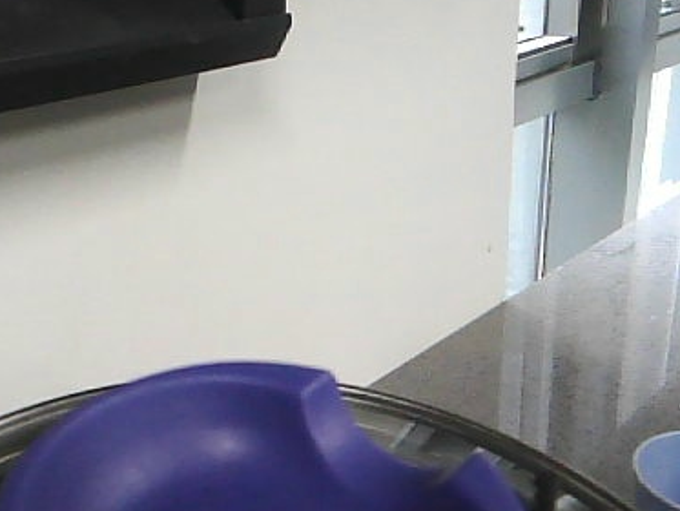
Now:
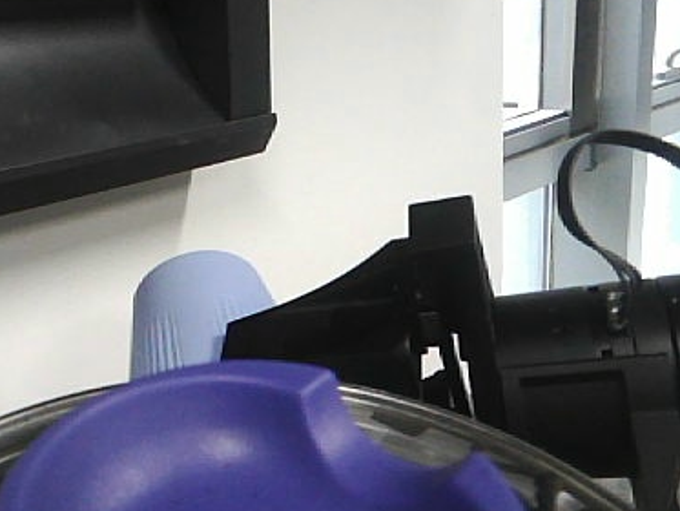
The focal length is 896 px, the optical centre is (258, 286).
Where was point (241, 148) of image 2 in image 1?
[253, 51]
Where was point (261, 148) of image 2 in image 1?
[274, 52]
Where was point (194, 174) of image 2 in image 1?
[200, 78]
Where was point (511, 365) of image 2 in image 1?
moved
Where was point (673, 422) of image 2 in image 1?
moved
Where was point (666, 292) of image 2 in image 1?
moved
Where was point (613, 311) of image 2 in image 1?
moved
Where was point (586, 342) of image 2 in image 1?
moved
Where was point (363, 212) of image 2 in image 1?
[373, 129]
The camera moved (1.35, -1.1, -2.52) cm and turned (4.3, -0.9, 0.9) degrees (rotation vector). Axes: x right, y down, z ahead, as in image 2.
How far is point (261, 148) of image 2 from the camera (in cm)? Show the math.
Same point in image 1: (274, 52)
Lens distortion: small
Without the rotation = (274, 52) rotated by (-4.3, 0.9, -0.9) degrees = (285, 122)
Parallax in y = 122 - 148 = -26 px
Pixels from centre = 122 - 286 = -164 px
Depth = (focal length × move down - pixels from centre × move ahead) / parallax = (896 × (-1.1) - (-164) × (-2.52)) / (-26) = (-985.6 - 413.28) / (-26) = -1398.88 / (-26) = 53.8 cm
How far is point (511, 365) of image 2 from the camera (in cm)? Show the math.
Same point in image 1: it moved, so can't triangulate
Depth ≈ 28.5 cm
